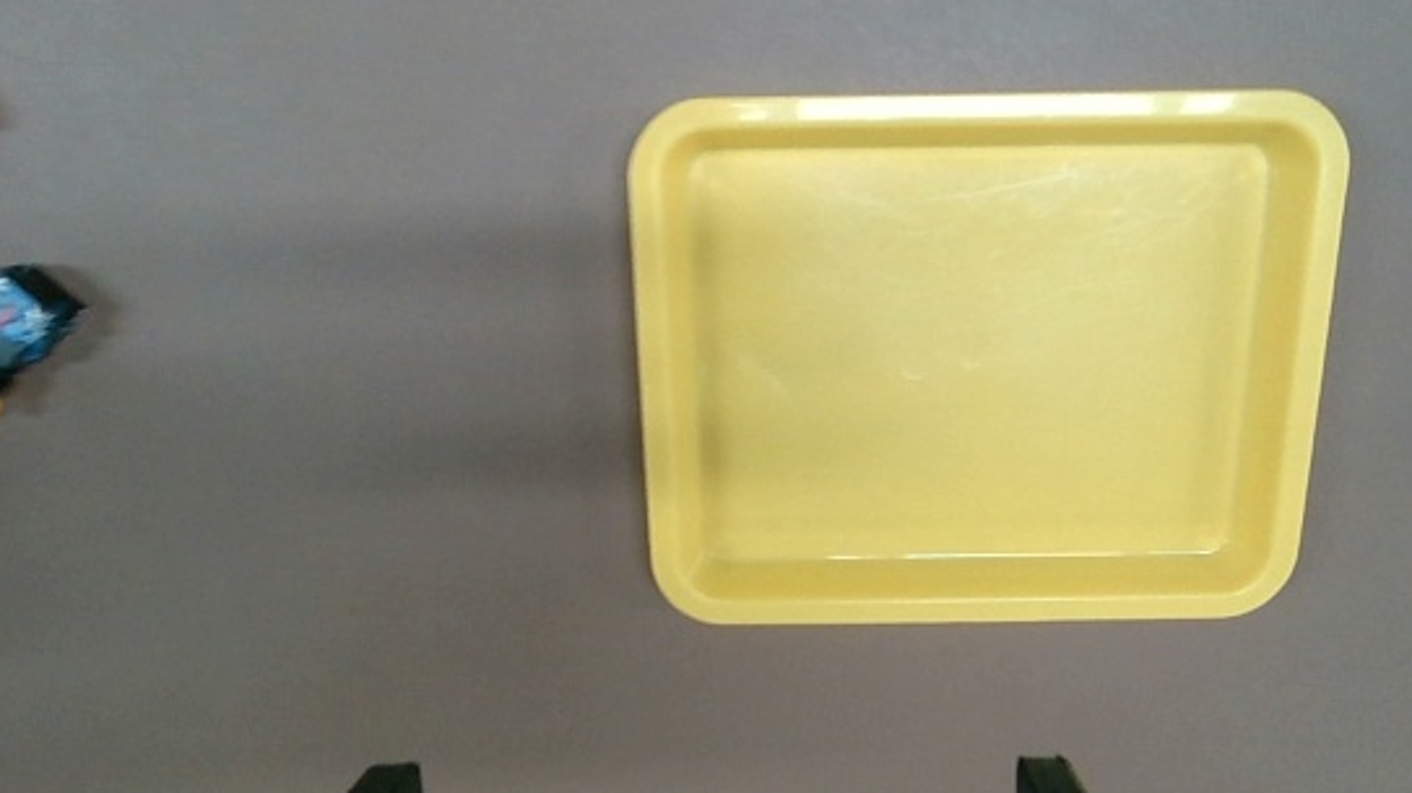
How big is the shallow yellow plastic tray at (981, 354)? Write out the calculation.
Real size: about 33.3 cm
Opposite edges: (641, 363), (1322, 352)
Size in the image = sqrt((1322 - 641)^2 + (363 - 352)^2) = 681 px
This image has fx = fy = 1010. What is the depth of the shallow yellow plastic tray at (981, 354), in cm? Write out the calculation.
Depth = focal length * real size / size in the image = 1010 * 33.3 / 681 = 49.4 cm
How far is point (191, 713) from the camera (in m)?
0.575
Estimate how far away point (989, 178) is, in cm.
48.9
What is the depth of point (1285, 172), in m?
0.481
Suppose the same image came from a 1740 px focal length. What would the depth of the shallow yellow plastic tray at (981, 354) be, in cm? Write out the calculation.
Depth = focal length * real size / size in the image = 1740 * 33.3 / 681 = 85.1 cm
